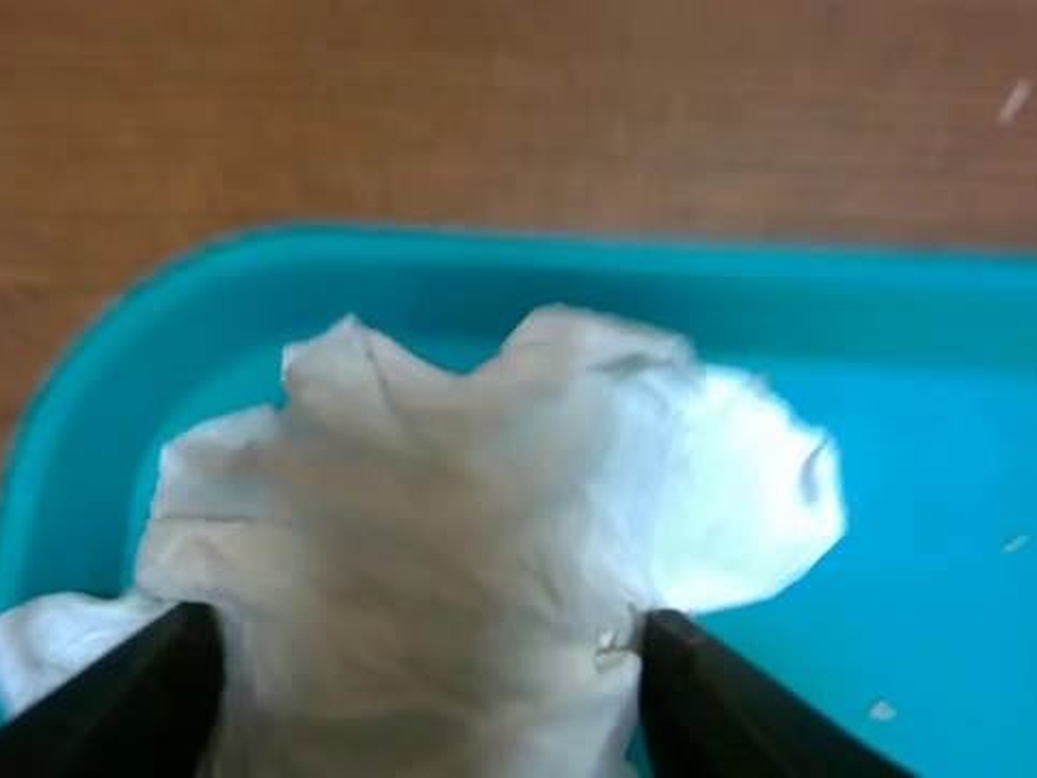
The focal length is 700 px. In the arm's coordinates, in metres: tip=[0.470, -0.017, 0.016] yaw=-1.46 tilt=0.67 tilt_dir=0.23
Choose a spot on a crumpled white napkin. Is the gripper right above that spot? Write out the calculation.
Crumpled white napkin: at (474, 498)
Spot straight below the gripper: (425, 639)
Gap right in the picture ≈ 0.006 m
Gap up in the picture ≈ 0.018 m
Picture right, in the arm's axes = (cos(yaw), sin(yaw)) = (cos(-1.46), sin(-1.46)) = (0.111, -0.994)
Picture up, in the arm's axes = (-sin(yaw), cos(yaw)) = (0.994, 0.111)
Move = gap right * picture right + gap up * picture up = 0.006 * (0.111, -0.994) + 0.018 * (0.994, 0.111) = (0.019, -0.004) m
Target = tip + move = (0.470, -0.017) + (0.019, -0.004) = (0.489, -0.021) m
Length of the move = sqrt(0.019^2 + (-0.004)^2) = 0.019 m
Lined up (within 0.02 m)? 0.019 < 0.02, so yes
